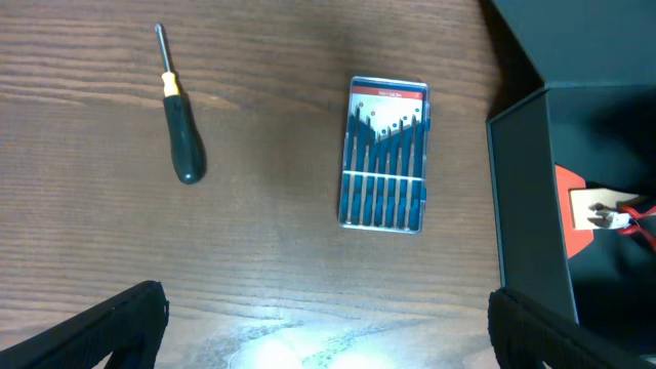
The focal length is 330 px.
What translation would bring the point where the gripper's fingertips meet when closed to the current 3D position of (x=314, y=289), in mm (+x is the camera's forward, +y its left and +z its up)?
(186, 13, -55)

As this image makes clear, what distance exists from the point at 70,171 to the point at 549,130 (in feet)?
1.241

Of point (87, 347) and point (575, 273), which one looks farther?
point (575, 273)

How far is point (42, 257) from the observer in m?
0.274

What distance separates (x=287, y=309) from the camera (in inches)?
10.95

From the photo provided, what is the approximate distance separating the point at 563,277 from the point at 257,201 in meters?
0.231

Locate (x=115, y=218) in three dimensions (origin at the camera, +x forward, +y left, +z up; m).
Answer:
(0.280, 0.183, -0.029)

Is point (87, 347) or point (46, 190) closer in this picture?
point (87, 347)

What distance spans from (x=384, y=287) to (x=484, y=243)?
9.6 centimetres

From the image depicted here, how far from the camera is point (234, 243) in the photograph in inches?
11.12

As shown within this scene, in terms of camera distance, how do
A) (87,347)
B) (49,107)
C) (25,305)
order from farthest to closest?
1. (49,107)
2. (25,305)
3. (87,347)

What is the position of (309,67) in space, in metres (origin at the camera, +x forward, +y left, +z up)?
(0.304, 0.020, 0.108)

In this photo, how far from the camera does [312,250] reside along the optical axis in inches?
11.21

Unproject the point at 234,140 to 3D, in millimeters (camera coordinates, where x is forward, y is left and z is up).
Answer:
(293, 85, 39)

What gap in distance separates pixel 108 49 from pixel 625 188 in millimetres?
488

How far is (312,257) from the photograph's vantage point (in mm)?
284

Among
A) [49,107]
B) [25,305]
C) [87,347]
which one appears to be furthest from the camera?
[49,107]

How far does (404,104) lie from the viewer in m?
0.298

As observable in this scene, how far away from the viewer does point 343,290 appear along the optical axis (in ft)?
0.925

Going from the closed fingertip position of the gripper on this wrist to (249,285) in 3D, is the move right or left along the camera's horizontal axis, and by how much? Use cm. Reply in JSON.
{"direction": "left", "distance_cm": 6.7}

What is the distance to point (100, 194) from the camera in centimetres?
28.2

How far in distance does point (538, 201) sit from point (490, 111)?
108 mm

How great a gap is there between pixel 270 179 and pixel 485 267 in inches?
7.98

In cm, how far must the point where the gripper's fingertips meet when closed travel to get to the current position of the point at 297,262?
19.2

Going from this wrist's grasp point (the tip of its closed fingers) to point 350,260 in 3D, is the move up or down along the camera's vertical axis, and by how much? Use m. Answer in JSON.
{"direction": "down", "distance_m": 0.031}

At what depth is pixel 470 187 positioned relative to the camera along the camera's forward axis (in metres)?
0.298
